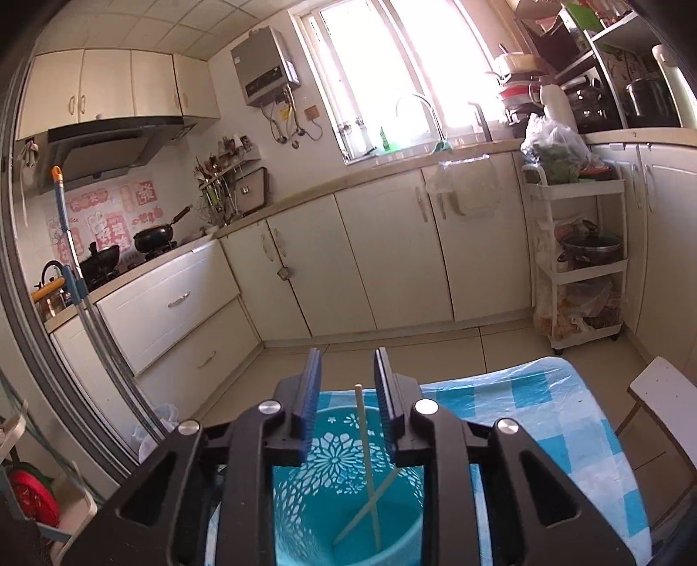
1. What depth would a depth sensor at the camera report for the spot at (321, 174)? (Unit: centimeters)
155.9 centimeters
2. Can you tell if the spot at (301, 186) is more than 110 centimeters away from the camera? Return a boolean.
True
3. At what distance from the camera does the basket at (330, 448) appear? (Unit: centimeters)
19.6 centimeters
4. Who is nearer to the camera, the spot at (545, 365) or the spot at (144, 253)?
The spot at (545, 365)
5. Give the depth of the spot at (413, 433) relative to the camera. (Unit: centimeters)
7.2 centimeters
